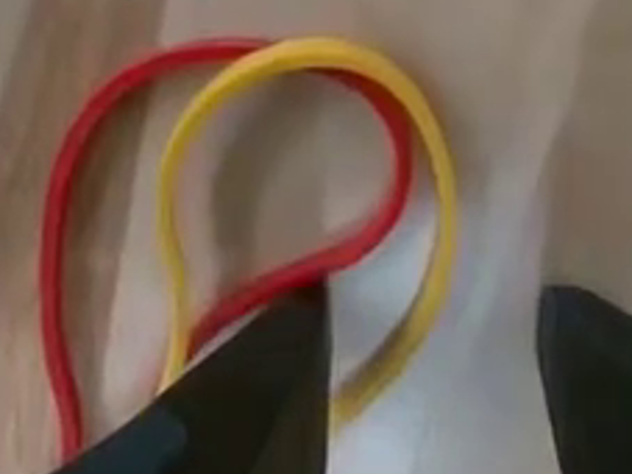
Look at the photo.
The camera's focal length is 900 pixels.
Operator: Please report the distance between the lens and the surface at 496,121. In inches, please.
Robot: Estimated at 3.3 inches.
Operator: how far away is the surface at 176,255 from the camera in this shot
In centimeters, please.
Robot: Depth: 9.2 centimeters.
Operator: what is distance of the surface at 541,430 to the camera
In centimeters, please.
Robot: Roughly 10.1 centimeters from the viewpoint.
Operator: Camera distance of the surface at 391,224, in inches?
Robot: 3.4 inches from the camera.
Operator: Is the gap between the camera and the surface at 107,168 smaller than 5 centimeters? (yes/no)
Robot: no
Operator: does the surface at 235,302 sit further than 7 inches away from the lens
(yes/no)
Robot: no
